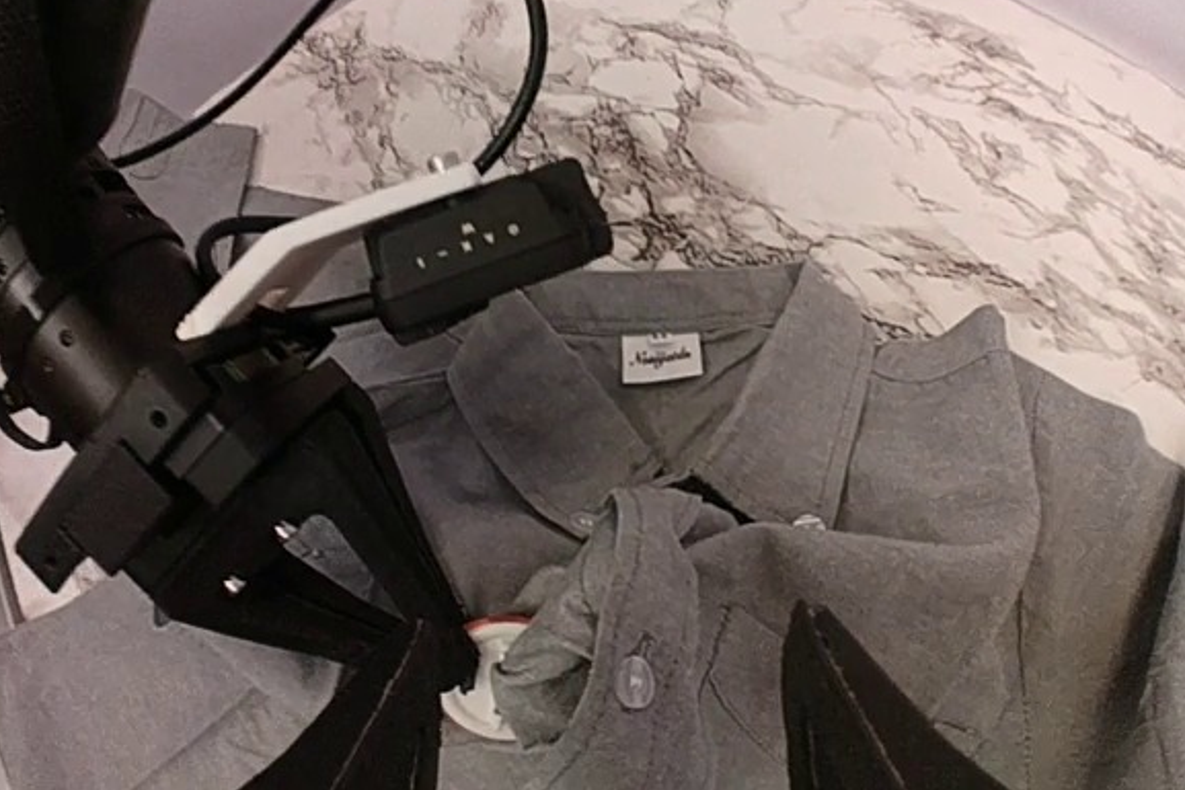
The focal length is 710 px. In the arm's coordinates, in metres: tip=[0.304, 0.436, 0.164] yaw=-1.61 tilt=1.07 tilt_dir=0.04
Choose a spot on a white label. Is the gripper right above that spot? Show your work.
White label: pixel (658, 358)
Where the gripper would land: (640, 679)
Error right in the picture ≈ 0.004 m
Error up in the picture ≈ 0.132 m
Picture right, in the arm's axes = (cos(yaw), sin(yaw)) = (cos(-1.61), sin(-1.61)) = (-0.039, -0.999)
Picture up, in the arm's axes = (-sin(yaw), cos(yaw)) = (0.999, -0.039)
Move = error right × picture right + error up × picture up = 0.004 × (-0.039, -0.999) + 0.132 × (0.999, -0.039) = (0.132, -0.009) m
New position = tip + move = (0.304, 0.436) + (0.132, -0.009) = (0.436, 0.427) m
Distance to move = √(0.132² + (-0.009)²) = 0.132 m
Lined up (within 0.02 m)? 0.132 ≥ 0.02, so no
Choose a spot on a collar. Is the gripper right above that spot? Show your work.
Collar: pixel (534, 405)
Where the gripper would land: (640, 679)
Error right in the picture ≈ -0.043 m
Error up in the picture ≈ 0.108 m
Picture right, in the arm's axes = (cos(yaw), sin(yaw)) = (cos(-1.61), sin(-1.61)) = (-0.039, -0.999)
Picture up, in the arm's axes = (-sin(yaw), cos(yaw)) = (0.999, -0.039)
Move = error right × picture right + error up × picture up = -0.043 × (-0.039, -0.999) + 0.108 × (0.999, -0.039) = (0.110, 0.039) m
New position = tip + move = (0.304, 0.436) + (0.110, 0.039) = (0.414, 0.475) m
Distance to move = √(0.110² + 0.039²) = 0.117 m
Lined up (within 0.02 m)? 0.117 ≥ 0.02, so no
